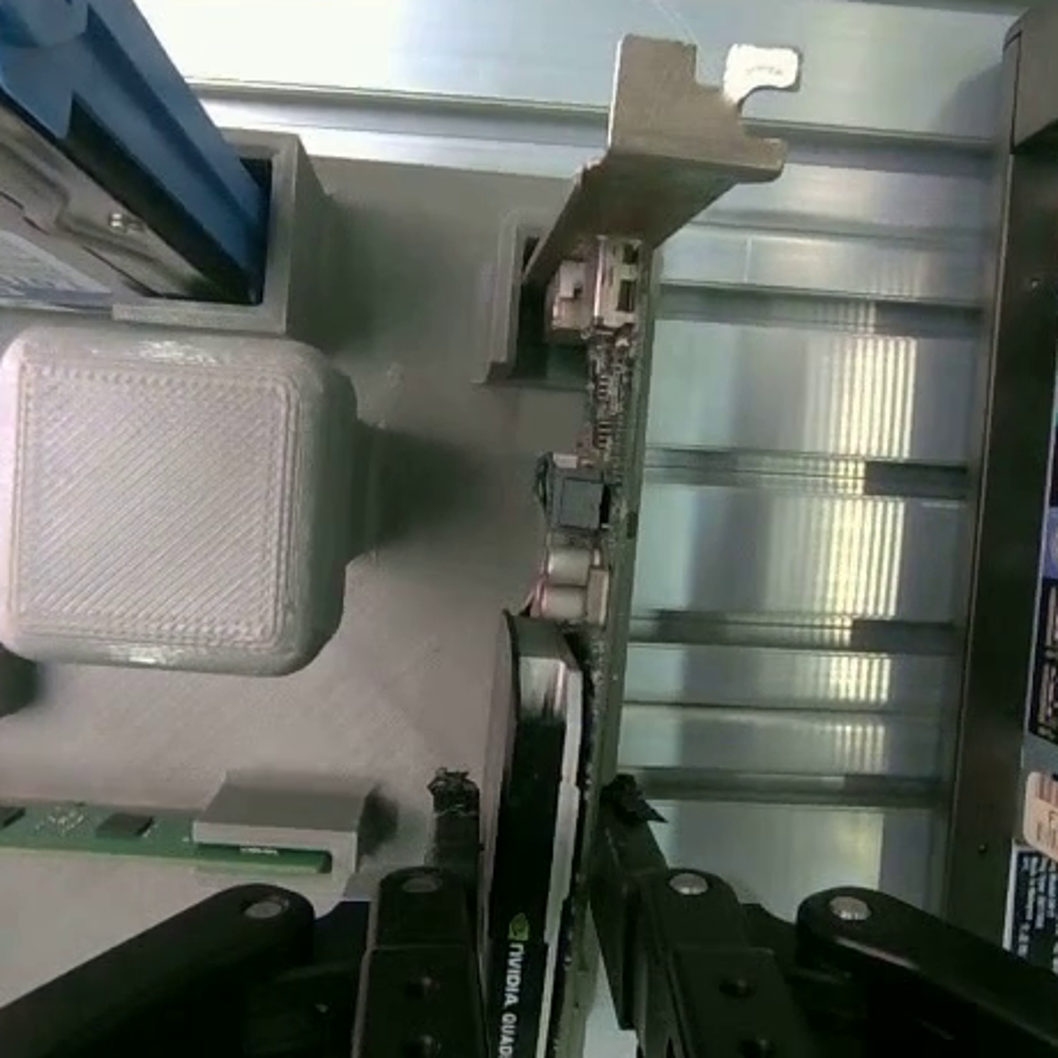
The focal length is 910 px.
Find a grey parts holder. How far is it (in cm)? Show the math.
Position in the image: (171, 499)
Edge pixels: (163, 667), (182, 331)
Size in the image = sqrt((182 - 163)**2 + (667 - 331)**2) = 337 px
Real size ~ 2.8 cm
Depth = focal length * real size / size in the image = 910 * 2.8 / 337 = 7.6 cm
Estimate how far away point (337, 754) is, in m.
0.220
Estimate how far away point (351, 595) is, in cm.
21.7
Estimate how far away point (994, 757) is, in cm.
21.4
